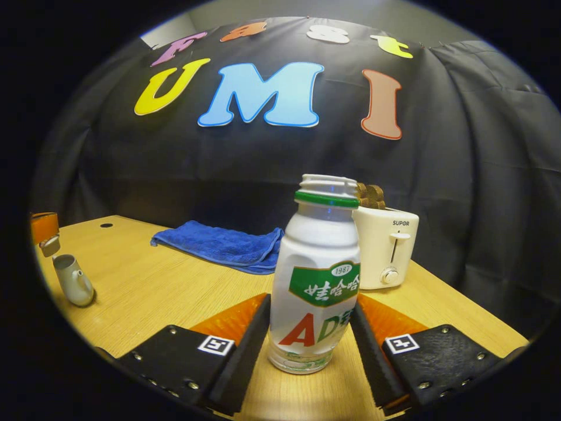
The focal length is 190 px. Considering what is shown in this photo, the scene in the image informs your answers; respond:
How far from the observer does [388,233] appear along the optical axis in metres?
0.257

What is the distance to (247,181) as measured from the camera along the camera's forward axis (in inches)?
19.05

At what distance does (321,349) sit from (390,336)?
0.058 metres

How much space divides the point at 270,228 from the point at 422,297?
41.6 cm

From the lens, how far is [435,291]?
24.9 cm

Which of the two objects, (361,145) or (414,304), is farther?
(361,145)

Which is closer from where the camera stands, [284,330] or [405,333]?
[405,333]

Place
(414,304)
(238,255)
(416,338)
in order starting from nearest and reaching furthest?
(416,338), (414,304), (238,255)

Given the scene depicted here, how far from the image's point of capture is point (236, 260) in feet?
1.181

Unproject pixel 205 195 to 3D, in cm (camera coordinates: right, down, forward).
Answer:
(-21.7, -4.9, 50.6)

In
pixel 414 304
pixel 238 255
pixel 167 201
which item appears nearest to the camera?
pixel 414 304

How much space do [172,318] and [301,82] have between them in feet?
2.198

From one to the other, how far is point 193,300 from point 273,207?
0.330m

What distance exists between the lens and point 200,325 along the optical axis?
8.4 centimetres

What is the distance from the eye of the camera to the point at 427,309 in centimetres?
19.7

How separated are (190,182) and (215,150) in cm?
12.7

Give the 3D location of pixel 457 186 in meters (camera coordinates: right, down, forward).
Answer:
(0.542, -0.094, 0.379)

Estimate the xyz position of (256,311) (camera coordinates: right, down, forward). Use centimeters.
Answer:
(-1.8, 7.5, 10.6)

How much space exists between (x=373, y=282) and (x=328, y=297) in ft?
0.812

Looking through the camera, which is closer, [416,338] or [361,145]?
[416,338]

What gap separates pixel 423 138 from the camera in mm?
439

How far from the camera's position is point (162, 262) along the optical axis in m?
0.322

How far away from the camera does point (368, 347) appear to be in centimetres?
6.4
